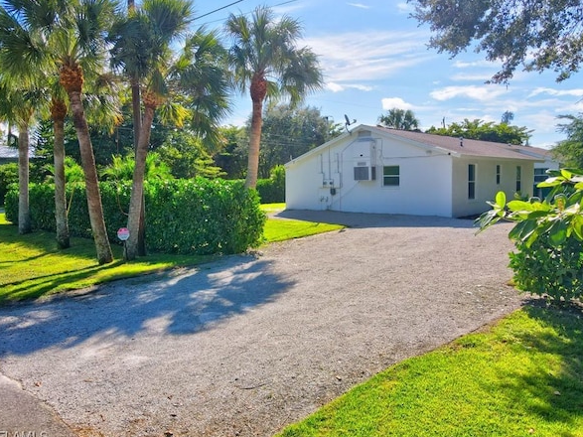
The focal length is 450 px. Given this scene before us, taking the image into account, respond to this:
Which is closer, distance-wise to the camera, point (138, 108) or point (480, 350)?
point (480, 350)

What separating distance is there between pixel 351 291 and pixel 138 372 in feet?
12.1

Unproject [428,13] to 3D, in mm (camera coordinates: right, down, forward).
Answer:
(2939, -4400, 9643)

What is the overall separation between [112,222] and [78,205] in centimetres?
256

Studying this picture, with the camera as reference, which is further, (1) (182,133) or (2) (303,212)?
(1) (182,133)

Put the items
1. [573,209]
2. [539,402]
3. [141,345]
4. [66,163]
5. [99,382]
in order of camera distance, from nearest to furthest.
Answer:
[573,209]
[539,402]
[99,382]
[141,345]
[66,163]

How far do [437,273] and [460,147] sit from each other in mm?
13367

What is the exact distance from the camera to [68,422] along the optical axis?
3498 millimetres

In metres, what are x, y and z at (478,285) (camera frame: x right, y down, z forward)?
(2.95, 1.06, 7.17)

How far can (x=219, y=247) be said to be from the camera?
11.2 metres

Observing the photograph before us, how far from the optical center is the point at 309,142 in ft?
166

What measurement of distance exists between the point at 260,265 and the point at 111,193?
673 centimetres

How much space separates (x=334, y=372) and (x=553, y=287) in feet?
11.1

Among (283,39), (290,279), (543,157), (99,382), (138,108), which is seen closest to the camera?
(99,382)

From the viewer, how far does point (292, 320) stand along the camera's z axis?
5.85m

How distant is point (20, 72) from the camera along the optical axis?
8.74 metres

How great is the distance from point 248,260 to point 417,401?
709 cm

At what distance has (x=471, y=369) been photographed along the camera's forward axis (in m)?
4.05

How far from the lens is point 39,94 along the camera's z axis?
12623mm

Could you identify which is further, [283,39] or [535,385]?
[283,39]

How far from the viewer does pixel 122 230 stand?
1021cm

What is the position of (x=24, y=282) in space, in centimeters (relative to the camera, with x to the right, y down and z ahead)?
(-512, 123, 866)

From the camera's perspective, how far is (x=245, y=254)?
36.2 ft
